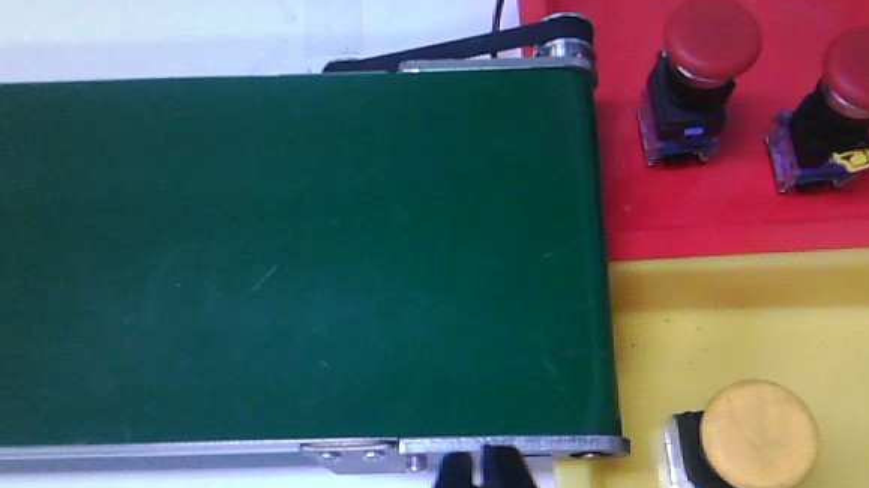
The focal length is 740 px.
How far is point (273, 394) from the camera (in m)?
0.259
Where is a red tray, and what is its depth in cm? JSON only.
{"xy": [718, 207], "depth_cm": 35.3}
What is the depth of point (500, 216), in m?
0.279
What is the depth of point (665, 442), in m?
0.318
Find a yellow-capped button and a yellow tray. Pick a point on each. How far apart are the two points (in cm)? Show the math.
Yellow-capped button: pixel (758, 428), depth ≈ 24.5 cm
Yellow tray: pixel (856, 328), depth ≈ 33.5 cm
Offset in the image plane ≈ 8.3 cm
Depth offset = 33.5 − 24.5 = 9.0 cm
Total distance = √(offset in the image plane² + depth offset²) = √(8.3² + 9.0²) = 12.2 cm
